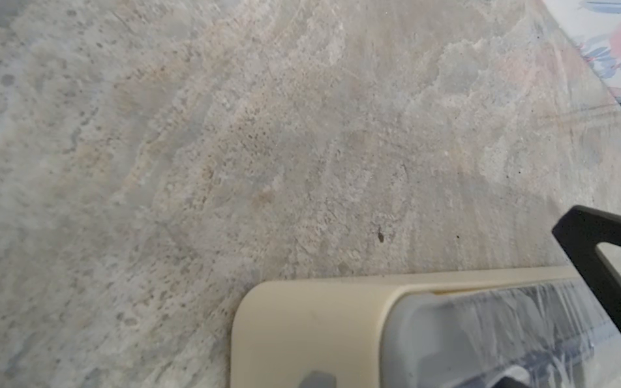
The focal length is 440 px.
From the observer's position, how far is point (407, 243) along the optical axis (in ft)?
0.686

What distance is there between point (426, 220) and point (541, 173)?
0.191 metres

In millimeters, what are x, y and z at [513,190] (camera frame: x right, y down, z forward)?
(143, -3, 310)

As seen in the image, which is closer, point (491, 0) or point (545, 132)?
point (491, 0)

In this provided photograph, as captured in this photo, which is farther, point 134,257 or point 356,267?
point 356,267

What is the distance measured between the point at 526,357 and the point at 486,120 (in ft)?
0.612

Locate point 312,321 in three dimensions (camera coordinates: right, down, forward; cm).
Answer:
(0.0, 2.9, 11.0)

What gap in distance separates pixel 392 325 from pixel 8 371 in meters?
0.084

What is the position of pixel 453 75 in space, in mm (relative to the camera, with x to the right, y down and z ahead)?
(86, -68, 261)

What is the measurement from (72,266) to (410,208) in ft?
0.496

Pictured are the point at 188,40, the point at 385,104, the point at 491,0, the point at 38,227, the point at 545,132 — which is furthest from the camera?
the point at 545,132

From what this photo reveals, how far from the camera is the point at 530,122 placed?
1.149ft

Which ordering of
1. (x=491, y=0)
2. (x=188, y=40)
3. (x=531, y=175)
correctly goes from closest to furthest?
1. (x=188, y=40)
2. (x=491, y=0)
3. (x=531, y=175)

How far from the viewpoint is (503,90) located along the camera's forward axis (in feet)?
1.042

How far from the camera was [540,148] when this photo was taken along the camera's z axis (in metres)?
0.364

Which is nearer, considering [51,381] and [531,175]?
[51,381]

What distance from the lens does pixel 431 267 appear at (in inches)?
8.76

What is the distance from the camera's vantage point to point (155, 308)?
0.397 ft

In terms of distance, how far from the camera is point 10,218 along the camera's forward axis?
9.9 centimetres

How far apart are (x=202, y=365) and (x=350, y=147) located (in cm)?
9.8

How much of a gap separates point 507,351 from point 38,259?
125 mm

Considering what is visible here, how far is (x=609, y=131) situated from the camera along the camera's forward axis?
0.564 metres

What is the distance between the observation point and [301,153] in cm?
16.4
